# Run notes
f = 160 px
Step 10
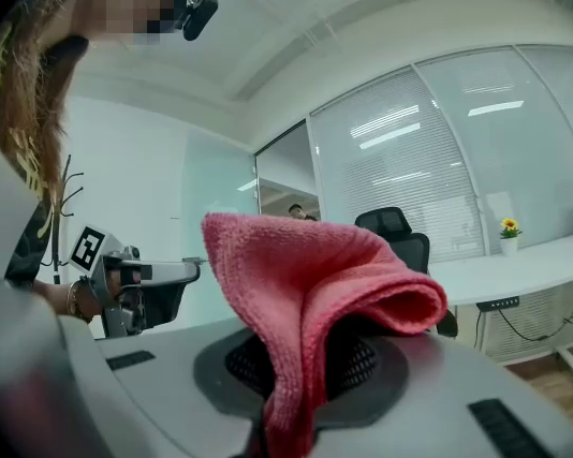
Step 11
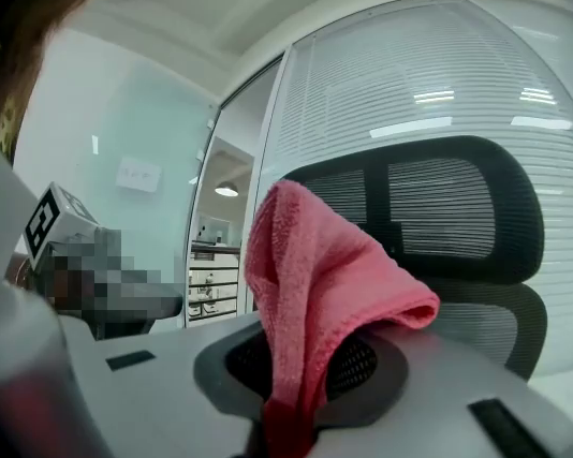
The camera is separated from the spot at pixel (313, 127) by 51.1cm.
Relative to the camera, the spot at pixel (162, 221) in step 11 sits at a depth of 108.2cm.
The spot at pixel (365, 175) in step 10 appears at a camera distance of 109.5cm.
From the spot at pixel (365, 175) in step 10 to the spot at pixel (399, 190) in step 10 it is 28.4cm.
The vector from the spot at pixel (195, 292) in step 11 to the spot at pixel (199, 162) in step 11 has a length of 122.5cm.
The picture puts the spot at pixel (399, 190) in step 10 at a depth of 92.0cm.
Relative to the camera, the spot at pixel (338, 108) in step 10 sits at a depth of 125.7cm.
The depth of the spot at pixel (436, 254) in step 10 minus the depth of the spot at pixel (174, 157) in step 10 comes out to -64.7cm.
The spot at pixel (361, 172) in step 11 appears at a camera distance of 19.5cm.
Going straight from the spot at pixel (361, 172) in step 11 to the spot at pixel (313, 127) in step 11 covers 42.5cm.
